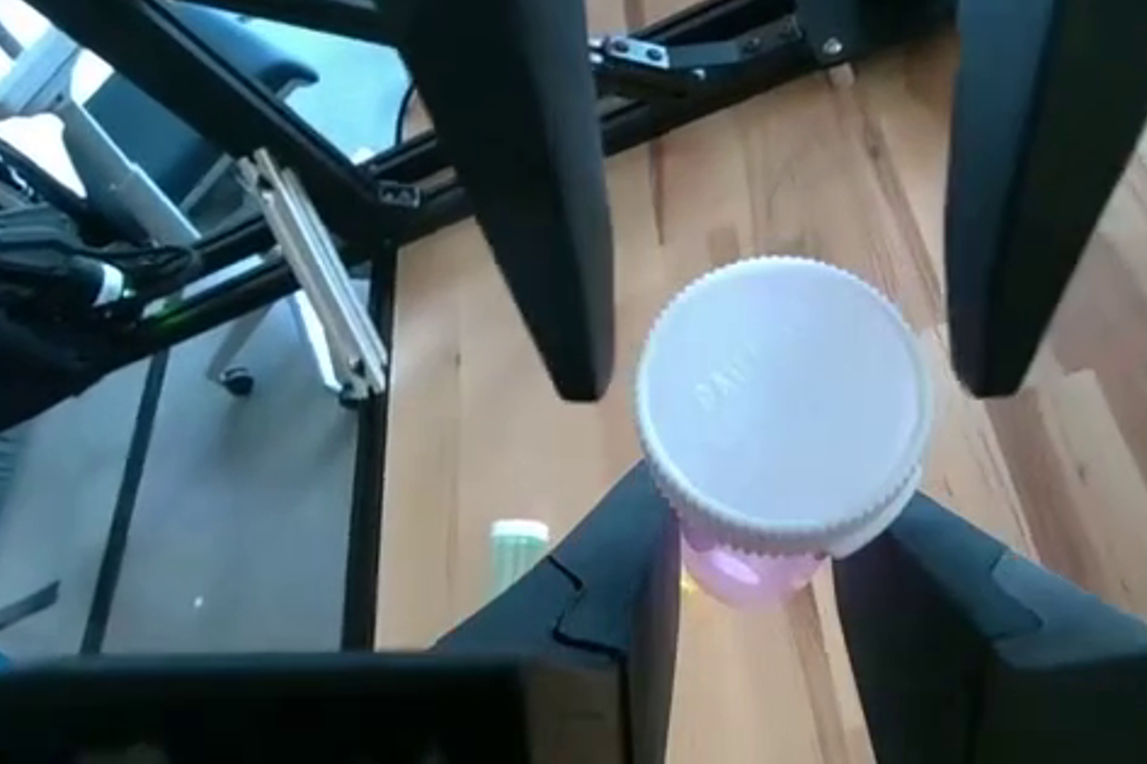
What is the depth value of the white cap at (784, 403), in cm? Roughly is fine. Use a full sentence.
The white cap at (784, 403) is at a depth of 7 cm.
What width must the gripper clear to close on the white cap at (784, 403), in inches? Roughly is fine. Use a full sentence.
In reality, the white cap at (784, 403) is 1 in wide.
